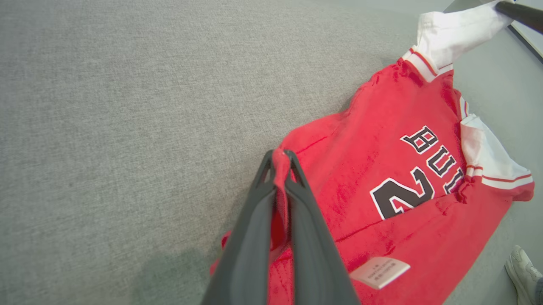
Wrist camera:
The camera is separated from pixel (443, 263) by 17.9cm.
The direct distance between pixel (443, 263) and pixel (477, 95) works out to 39.0cm.
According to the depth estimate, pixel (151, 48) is 18.2cm from the camera.
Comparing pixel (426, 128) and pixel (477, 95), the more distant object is pixel (477, 95).
